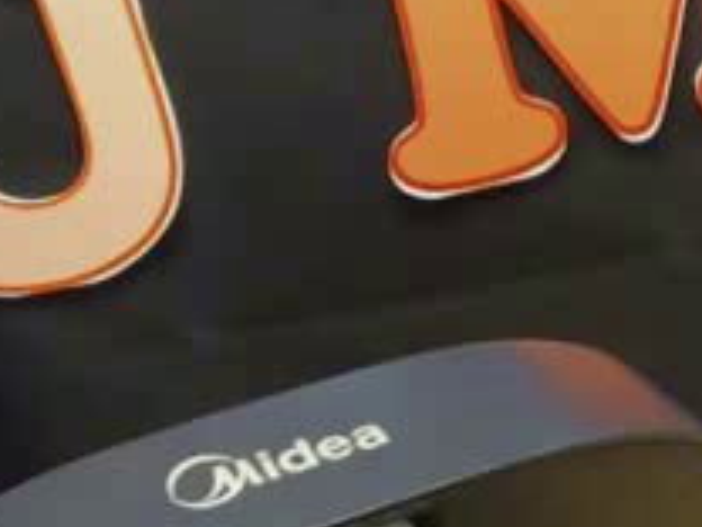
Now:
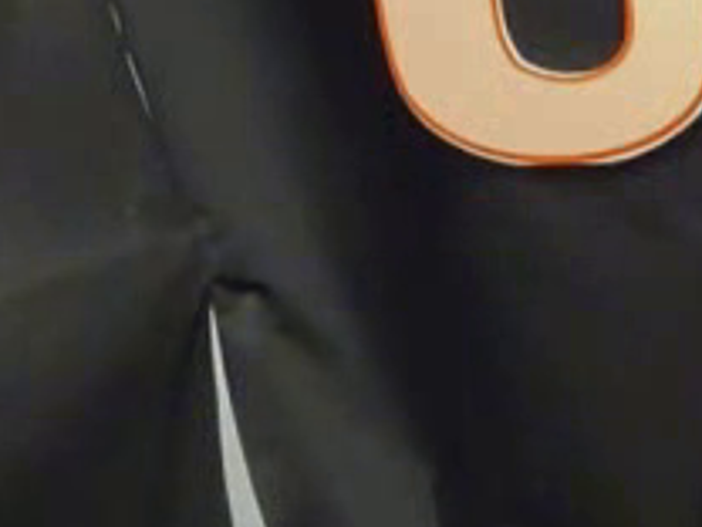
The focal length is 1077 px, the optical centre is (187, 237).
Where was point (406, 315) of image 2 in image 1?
out of view
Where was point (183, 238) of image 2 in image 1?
out of view
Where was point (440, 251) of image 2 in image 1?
out of view
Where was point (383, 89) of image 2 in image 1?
out of view
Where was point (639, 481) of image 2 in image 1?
out of view
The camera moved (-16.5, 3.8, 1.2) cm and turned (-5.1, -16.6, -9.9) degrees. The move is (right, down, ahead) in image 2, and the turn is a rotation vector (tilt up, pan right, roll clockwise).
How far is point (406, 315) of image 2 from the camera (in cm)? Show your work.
Match in image 1: out of view, so can't triangulate
Depth by eye ~ 101.5 cm
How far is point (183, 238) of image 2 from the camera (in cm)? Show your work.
Match in image 1: out of view, so can't triangulate
Depth by eye ~ 103.8 cm
